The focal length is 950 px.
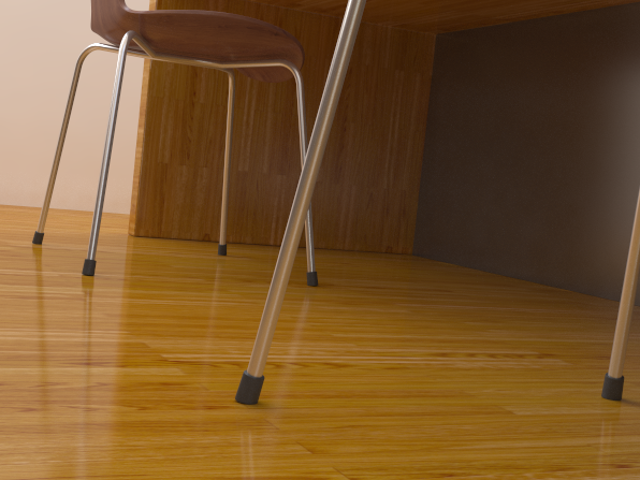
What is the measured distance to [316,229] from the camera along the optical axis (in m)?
2.29

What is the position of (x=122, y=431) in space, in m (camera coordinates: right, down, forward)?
(-0.13, 0.12, 0.61)

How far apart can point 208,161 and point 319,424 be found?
1.53 metres

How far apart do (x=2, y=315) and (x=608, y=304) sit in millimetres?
1124

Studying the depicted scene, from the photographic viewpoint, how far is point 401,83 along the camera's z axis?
2.35 meters

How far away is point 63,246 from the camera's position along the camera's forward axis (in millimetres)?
1723

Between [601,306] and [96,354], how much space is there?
1.08 metres

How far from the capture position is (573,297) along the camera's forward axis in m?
1.77

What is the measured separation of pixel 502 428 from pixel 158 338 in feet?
1.20

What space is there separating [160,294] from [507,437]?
0.64m

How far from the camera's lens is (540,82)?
2.02m

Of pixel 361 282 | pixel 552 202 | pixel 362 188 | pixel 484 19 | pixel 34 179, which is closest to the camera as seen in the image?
pixel 361 282

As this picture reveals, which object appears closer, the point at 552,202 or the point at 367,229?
the point at 552,202

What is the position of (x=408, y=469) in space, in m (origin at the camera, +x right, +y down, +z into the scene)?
(0.05, 0.14, 0.59)

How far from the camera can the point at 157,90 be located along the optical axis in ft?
6.83

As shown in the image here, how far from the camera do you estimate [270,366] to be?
0.86m

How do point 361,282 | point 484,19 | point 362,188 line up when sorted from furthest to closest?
point 362,188 → point 484,19 → point 361,282

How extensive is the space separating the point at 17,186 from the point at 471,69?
4.44 ft

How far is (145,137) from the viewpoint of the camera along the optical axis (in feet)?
6.82

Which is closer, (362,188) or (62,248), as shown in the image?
(62,248)

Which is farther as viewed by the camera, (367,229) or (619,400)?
(367,229)

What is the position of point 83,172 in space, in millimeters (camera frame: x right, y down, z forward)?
(-706, -202, 2816)

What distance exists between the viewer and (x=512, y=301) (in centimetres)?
160
